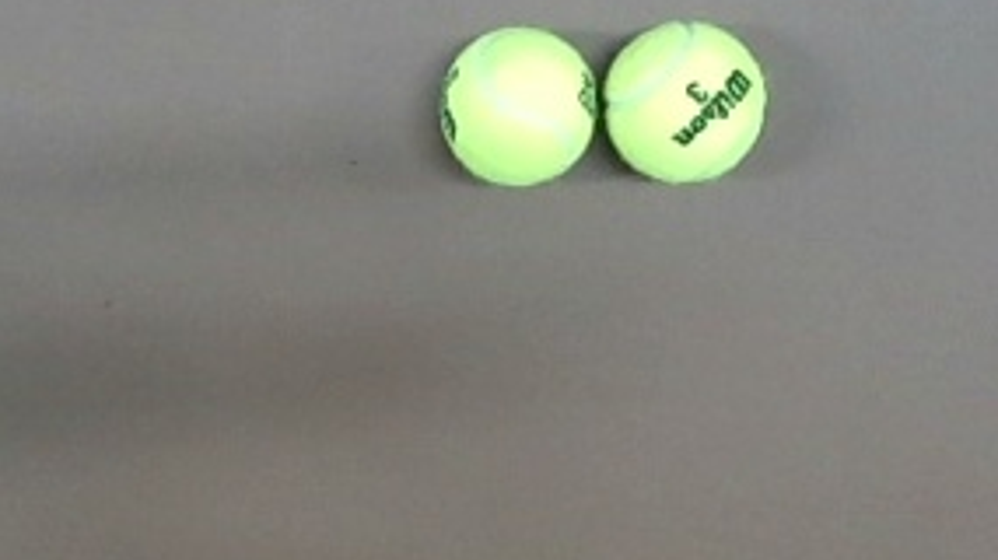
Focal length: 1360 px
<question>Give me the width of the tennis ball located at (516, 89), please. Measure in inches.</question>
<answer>2.5 inches</answer>
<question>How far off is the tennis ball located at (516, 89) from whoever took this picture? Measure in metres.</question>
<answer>0.557 metres</answer>
